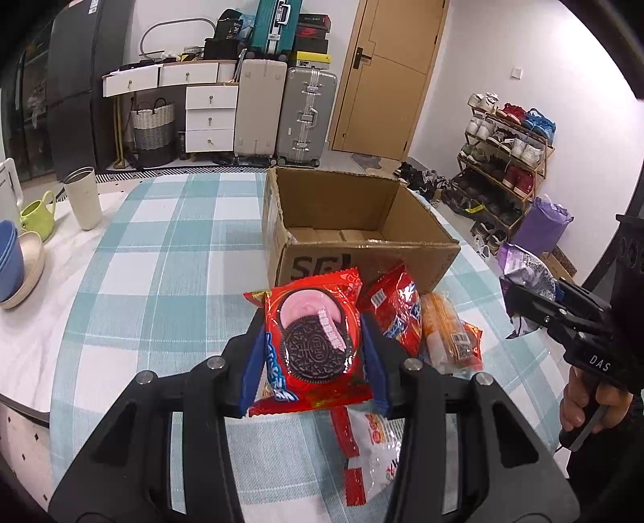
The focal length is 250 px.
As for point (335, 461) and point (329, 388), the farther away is point (335, 461).
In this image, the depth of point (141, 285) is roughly 9.7 inches.
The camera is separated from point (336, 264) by 8.8 inches.
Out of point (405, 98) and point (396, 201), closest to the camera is point (396, 201).
